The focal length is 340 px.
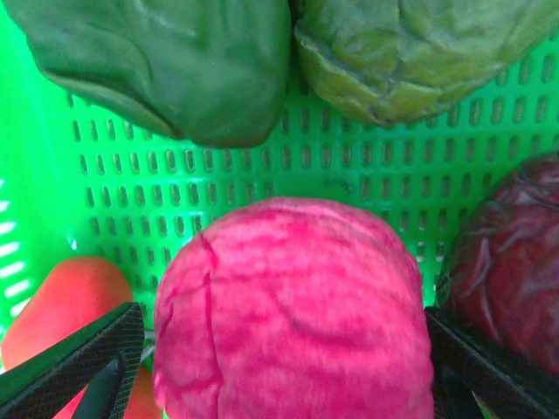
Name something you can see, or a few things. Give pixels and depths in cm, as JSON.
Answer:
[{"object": "magenta toy", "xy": [293, 305], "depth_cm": 6.9}]

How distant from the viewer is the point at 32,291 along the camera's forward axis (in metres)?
0.123

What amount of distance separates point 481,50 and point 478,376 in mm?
62

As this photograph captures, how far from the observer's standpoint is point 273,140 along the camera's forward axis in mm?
115

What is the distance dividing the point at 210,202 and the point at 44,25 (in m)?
0.071

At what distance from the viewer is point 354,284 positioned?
0.233 feet

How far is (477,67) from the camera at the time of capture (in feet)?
0.207

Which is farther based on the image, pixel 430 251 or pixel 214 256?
pixel 430 251

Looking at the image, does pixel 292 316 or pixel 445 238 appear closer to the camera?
pixel 292 316

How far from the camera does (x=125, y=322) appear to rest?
0.084 meters

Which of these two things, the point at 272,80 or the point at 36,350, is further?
the point at 36,350

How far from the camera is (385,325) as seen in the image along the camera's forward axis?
68 mm

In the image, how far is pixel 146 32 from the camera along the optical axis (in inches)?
2.33

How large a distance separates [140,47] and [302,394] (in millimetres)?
69

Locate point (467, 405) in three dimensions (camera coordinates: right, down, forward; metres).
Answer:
(0.041, 0.043, 0.073)

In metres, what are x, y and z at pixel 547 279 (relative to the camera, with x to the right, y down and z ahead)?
(0.056, 0.015, 0.071)

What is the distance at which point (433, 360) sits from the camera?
8.2 cm

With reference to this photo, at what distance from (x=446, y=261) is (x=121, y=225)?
0.111 meters
